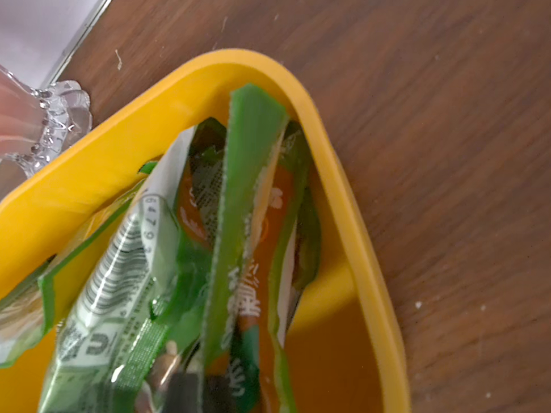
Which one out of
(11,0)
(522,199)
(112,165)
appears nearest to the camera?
(522,199)

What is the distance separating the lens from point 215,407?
81 mm

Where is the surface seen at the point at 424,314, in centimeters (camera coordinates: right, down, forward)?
(5.5, 3.8, 17.3)

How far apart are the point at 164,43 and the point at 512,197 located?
0.21 m

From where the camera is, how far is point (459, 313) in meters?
0.17

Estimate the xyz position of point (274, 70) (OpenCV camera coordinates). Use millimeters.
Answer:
(-1, -46, 139)

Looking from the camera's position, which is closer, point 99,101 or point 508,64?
point 508,64

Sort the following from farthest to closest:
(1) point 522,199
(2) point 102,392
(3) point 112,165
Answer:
(3) point 112,165, (1) point 522,199, (2) point 102,392

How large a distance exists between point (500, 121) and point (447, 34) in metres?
0.04

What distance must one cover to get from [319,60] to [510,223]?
0.10 meters

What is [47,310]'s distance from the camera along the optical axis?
0.15 metres

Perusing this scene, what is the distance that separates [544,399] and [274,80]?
133 mm

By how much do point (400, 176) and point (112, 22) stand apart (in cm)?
25.3

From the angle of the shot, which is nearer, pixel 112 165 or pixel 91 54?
pixel 112 165

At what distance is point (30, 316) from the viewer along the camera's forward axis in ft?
0.50

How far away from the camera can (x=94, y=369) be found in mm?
124

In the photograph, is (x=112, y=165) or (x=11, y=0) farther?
(x=11, y=0)

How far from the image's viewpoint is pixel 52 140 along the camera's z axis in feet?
0.89

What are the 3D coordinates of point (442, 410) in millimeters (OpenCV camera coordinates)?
(58, 69, 168)

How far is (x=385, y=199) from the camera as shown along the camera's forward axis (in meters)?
0.18

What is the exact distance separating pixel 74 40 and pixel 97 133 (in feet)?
0.64

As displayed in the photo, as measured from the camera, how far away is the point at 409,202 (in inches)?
7.09

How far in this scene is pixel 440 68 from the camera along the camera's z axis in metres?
0.18
